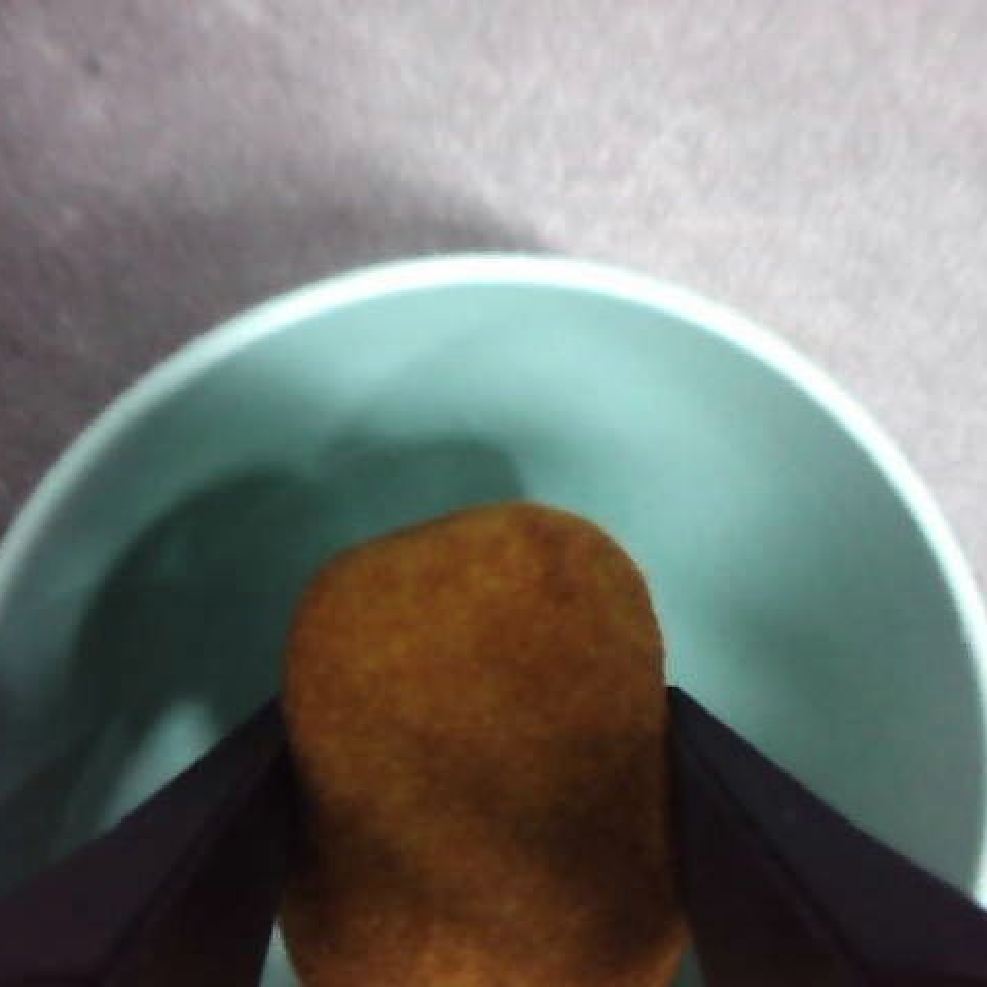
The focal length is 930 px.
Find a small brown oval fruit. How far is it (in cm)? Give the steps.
Pixel: (478, 708)
Edge pixels: (293, 744), (665, 744)
Size in the image = 665 − 293 = 372 px
Real size ≈ 4.2 cm
Distance from the camera = focal length × real size ÷ size in the image = 930 × 4.2 ÷ 372 = 10.5 cm
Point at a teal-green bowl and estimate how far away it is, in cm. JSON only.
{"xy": [391, 395], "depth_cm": 13.7}
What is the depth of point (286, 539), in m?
0.152
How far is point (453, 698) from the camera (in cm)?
10.0
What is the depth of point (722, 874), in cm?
9.4
